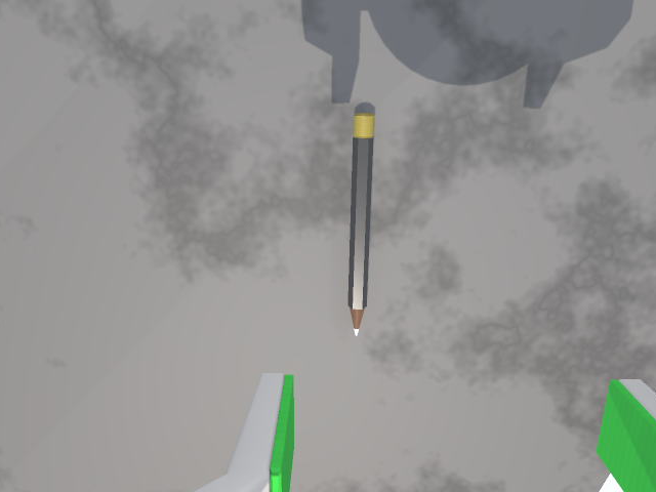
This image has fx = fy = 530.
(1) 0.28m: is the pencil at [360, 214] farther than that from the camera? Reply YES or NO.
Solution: NO.
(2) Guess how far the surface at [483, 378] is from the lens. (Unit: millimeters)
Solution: Approx. 254mm.
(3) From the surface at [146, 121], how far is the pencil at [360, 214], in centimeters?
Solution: Approx. 9.9cm.
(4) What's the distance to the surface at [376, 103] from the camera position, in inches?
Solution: Approx. 8.7in.
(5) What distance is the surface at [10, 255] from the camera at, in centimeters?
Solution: Approx. 24.4cm.
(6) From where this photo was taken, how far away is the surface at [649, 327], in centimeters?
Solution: Approx. 24.4cm.
